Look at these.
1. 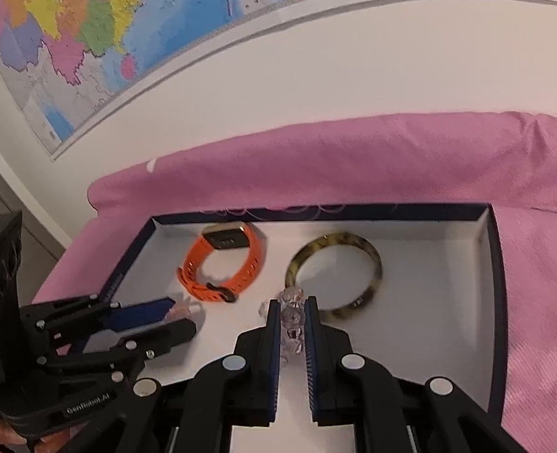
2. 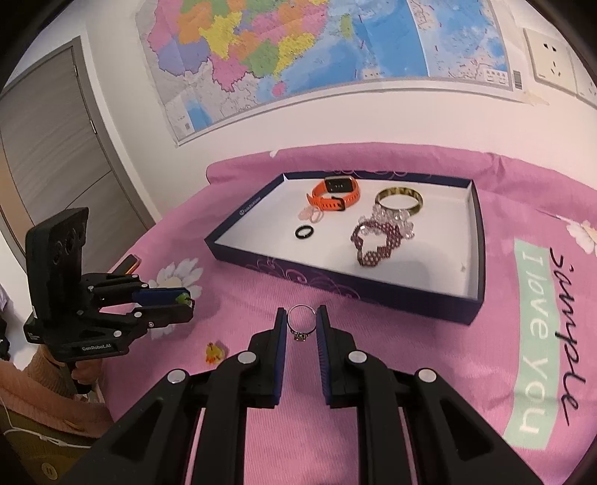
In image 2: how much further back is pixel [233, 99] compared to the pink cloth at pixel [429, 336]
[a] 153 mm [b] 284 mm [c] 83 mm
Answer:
[b]
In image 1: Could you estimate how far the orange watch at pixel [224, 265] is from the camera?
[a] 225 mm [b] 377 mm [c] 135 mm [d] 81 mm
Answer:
[a]
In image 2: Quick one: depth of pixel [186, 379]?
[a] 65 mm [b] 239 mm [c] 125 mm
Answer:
[a]
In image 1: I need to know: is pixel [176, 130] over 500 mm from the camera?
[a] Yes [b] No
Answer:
[b]
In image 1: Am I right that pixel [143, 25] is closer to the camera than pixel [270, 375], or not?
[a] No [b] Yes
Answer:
[a]
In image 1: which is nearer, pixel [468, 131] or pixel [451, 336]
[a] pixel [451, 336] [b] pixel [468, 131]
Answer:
[a]
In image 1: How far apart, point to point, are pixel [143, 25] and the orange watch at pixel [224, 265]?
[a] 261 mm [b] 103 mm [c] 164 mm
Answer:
[a]
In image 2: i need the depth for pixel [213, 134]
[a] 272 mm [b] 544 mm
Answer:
[b]
